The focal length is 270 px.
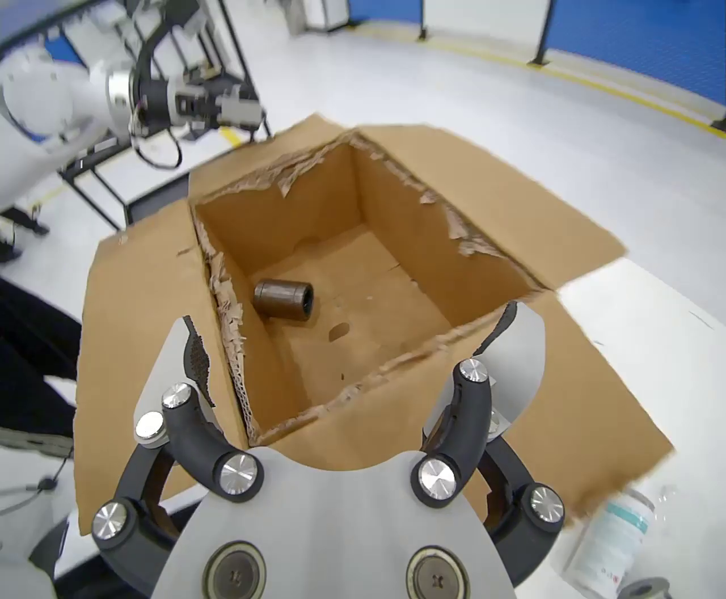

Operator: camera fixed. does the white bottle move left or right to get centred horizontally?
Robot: left
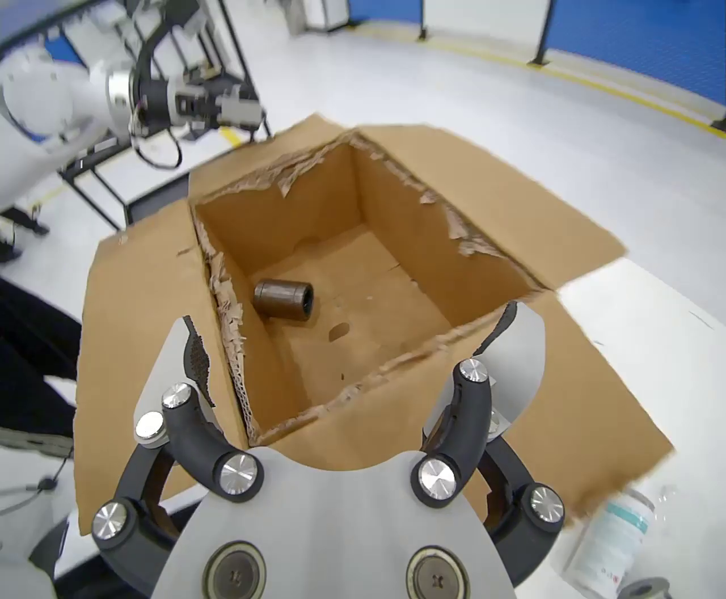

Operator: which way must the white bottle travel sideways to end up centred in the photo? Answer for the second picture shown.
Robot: left
